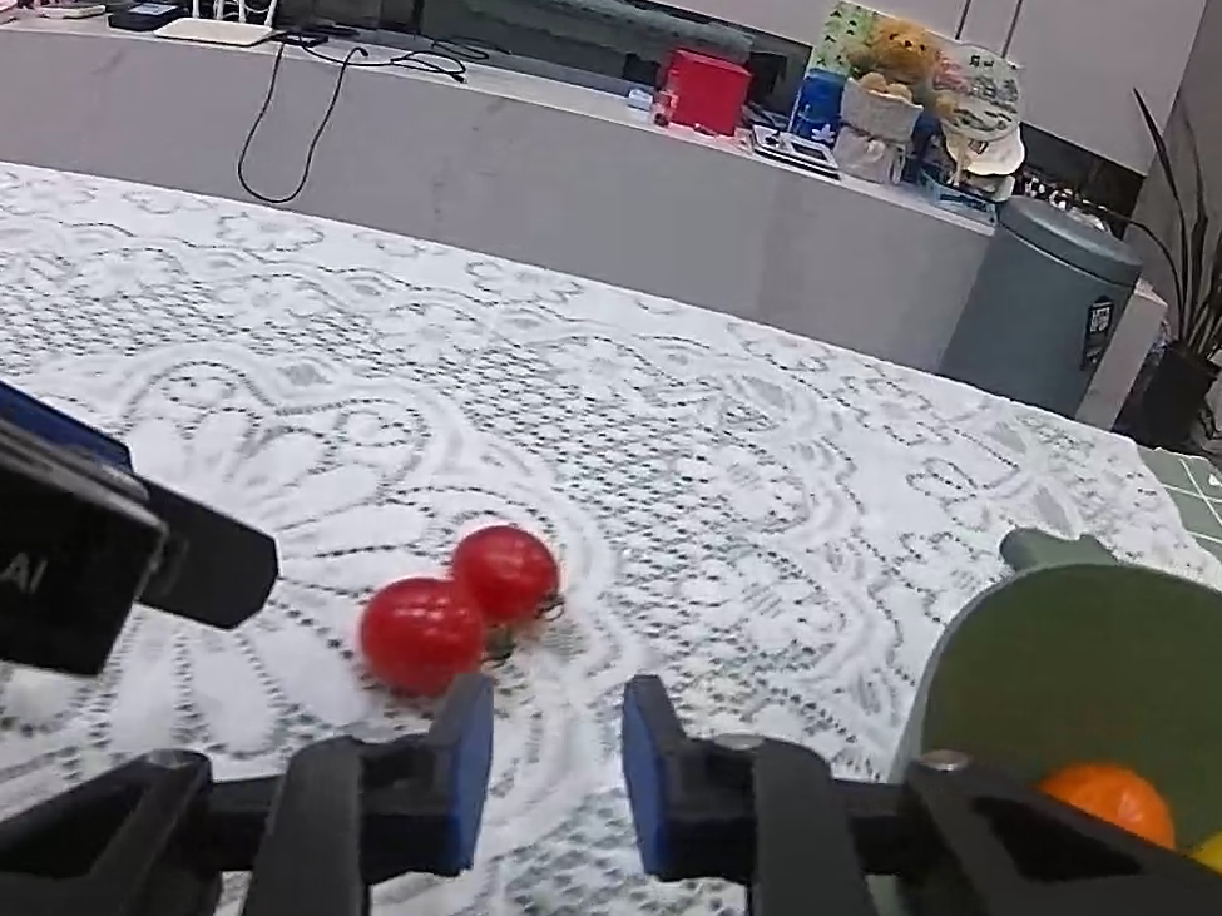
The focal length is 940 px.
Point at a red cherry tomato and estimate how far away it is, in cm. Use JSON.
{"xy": [417, 628], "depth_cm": 22.7}
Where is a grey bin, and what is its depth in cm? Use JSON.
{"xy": [1050, 288], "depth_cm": 125.7}
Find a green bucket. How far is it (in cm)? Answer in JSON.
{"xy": [1086, 657], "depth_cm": 20.5}
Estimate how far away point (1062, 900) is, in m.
0.06
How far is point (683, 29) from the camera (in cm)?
161.4
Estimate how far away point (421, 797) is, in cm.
9.7
